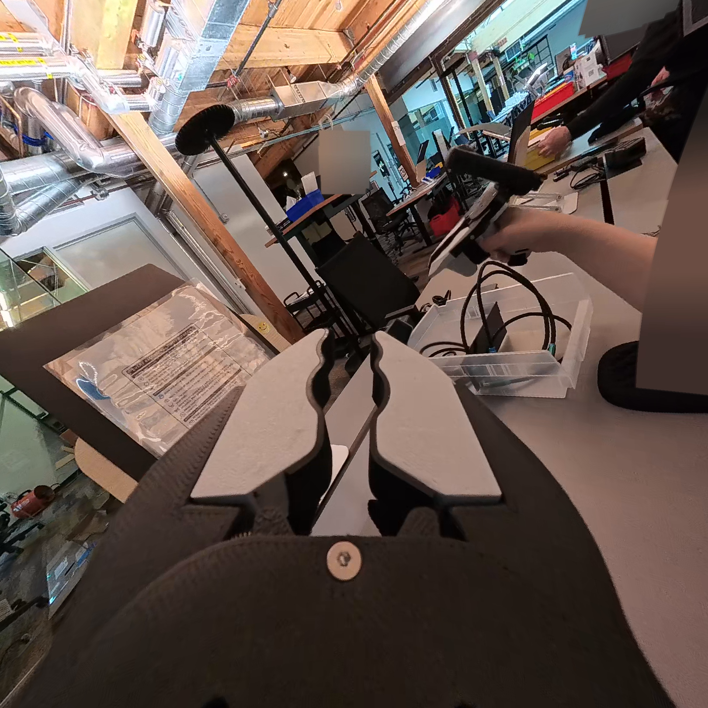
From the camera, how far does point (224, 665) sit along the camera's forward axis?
1.56 inches

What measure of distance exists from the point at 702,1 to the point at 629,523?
1889 millimetres

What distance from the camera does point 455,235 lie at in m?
0.471

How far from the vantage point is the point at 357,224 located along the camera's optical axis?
482.6 centimetres

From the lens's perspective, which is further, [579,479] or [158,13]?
[158,13]

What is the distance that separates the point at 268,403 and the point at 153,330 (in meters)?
0.480

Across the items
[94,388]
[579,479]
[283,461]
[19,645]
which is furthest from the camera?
[19,645]

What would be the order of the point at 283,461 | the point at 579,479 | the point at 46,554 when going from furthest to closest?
1. the point at 46,554
2. the point at 579,479
3. the point at 283,461

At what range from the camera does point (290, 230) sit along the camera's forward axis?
2555 mm

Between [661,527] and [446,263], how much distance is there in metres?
0.380

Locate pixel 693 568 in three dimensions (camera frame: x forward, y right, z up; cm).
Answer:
(24.9, 28.5, -18.0)

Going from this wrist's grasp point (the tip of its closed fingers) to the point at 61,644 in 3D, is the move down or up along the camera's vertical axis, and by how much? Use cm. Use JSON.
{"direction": "down", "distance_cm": 5.3}

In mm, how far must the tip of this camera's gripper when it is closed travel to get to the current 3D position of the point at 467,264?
375

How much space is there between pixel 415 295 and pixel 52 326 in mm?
1267

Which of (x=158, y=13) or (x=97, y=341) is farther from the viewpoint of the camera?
(x=158, y=13)

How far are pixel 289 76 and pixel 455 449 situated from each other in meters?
6.718

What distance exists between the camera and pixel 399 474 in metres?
0.068

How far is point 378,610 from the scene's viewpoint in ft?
0.146

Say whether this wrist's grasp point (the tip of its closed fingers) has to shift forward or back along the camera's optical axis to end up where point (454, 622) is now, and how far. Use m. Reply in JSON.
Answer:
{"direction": "back", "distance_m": 0.101}

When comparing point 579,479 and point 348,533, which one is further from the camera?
point 348,533

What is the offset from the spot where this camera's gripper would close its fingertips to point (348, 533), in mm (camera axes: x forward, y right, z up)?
(312, -8, -285)

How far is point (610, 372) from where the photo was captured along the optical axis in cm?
41.5

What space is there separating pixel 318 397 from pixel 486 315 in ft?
2.038

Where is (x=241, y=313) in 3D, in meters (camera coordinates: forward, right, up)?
(4.917, -1.859, 0.674)

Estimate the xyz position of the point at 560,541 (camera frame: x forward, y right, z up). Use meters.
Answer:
(0.056, 0.039, -0.035)

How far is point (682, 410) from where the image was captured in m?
0.343

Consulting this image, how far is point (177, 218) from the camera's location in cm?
436.8
